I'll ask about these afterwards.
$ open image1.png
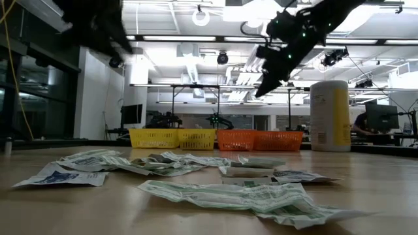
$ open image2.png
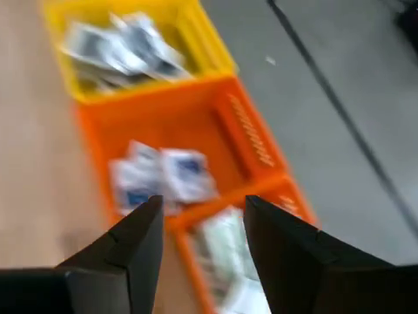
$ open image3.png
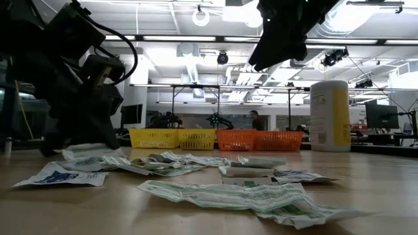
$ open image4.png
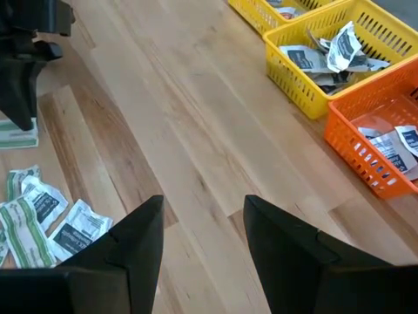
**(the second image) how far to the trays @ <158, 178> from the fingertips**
14.3cm.

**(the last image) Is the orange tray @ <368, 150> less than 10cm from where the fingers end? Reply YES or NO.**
NO.

